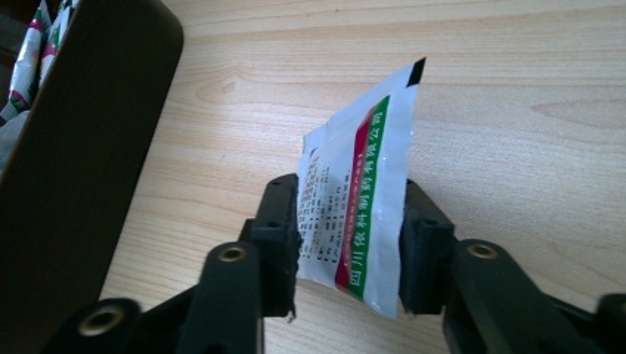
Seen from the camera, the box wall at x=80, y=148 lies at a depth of 16.0 centimetres.
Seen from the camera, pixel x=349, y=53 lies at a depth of 17.2 centimetres.
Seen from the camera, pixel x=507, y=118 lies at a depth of 13.6 centimetres.
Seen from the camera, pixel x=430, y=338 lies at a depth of 12.2 centimetres.
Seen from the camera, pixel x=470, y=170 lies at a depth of 13.5 centimetres.
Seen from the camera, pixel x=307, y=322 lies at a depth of 13.9 centimetres.
